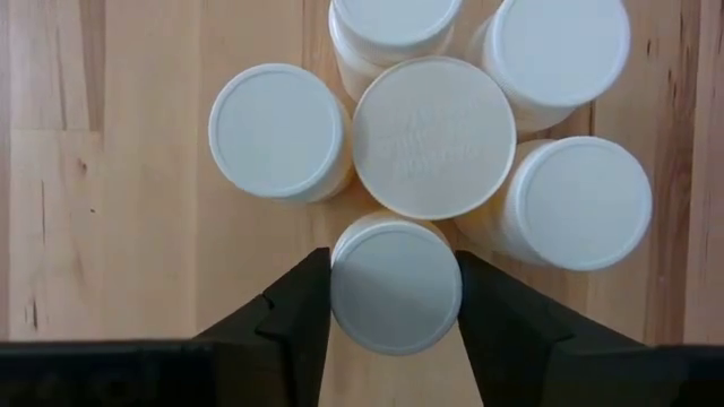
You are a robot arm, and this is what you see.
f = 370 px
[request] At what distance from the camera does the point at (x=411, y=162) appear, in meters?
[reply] approximately 0.098 m
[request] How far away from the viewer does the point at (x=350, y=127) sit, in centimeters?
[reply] approximately 10.7 cm
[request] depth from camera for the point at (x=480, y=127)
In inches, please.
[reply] approximately 3.8 in
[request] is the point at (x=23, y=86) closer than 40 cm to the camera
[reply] yes
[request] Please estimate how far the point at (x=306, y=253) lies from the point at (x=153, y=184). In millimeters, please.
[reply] approximately 77 mm
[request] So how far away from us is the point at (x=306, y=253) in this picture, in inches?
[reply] approximately 6.6 in
